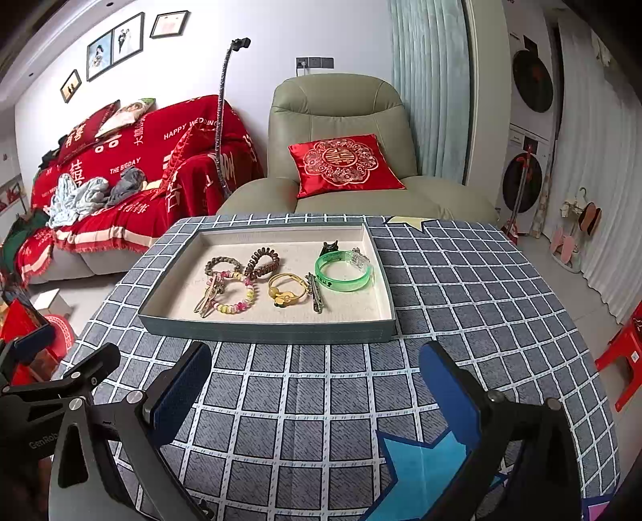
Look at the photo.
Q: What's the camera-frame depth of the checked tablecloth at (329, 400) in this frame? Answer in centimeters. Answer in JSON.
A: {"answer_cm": 19.6}
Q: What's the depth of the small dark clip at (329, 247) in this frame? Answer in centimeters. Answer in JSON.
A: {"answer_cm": 35.6}
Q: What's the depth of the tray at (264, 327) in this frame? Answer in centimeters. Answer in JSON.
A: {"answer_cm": 22.9}
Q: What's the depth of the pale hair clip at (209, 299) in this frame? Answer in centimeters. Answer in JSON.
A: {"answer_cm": 29.2}
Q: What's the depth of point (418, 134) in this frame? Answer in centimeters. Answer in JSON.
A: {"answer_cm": 112.5}
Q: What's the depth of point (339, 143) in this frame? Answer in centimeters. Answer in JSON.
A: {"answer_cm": 97.0}
